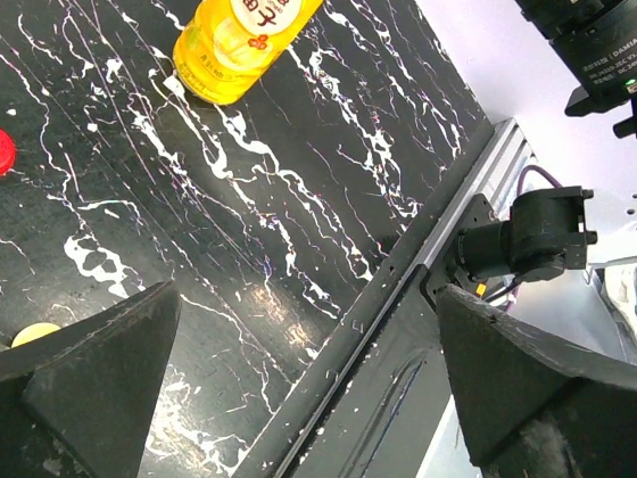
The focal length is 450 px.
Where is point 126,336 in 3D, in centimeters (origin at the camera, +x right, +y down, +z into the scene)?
(-4.5, 2.3, 10.4)

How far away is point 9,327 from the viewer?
10.24 inches

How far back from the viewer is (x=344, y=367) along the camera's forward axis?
16.40 inches

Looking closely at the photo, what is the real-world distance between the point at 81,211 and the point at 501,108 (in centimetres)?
67.8

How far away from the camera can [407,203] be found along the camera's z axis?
52.4 centimetres

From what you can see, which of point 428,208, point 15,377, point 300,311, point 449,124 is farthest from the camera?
point 449,124

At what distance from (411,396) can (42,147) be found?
0.391 meters

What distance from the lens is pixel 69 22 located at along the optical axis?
32.2 centimetres

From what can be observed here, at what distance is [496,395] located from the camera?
0.102 meters

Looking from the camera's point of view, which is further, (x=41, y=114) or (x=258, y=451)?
(x=258, y=451)

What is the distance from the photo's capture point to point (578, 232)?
1.383 ft

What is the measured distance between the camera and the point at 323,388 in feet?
1.300

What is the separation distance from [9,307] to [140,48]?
0.220 m

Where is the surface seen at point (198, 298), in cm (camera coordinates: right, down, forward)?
(-9.2, 4.6, 33.8)

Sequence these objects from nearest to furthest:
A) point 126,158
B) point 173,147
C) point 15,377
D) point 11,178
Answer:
1. point 15,377
2. point 11,178
3. point 126,158
4. point 173,147

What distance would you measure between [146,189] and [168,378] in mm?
139

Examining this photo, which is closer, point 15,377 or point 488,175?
point 15,377

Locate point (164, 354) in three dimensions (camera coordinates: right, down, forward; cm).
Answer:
(-4.5, 3.4, 12.9)

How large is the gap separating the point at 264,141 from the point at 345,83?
14.6 cm

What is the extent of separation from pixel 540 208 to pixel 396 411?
248 millimetres

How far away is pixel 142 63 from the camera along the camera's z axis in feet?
1.151

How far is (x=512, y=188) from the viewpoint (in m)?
0.686
